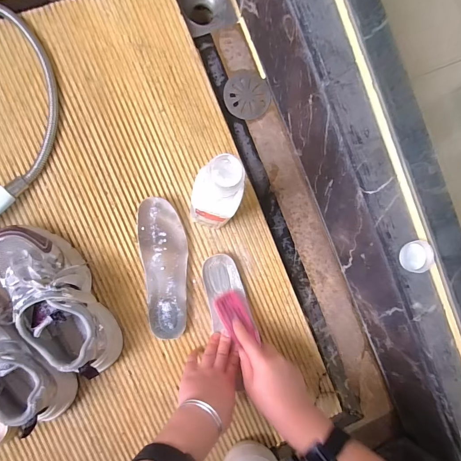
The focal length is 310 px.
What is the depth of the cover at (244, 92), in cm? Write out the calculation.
Edge pixels: (246, 69), (246, 121)
True span ≈ 8.8 cm
Span in the image = 121 - 69 = 52 px
Depth = focal length × true span / span in the image = 310 × 8.8 / 52 = 52.5 cm
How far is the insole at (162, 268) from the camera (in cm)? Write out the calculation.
Edge pixels: (156, 197), (176, 339)
True span ≈ 22.9 cm
Span in the image = √((176 - 156)² + (339 - 197)²) = 143 px
Depth = focal length × true span / span in the image = 310 × 22.9 / 143 = 49.6 cm
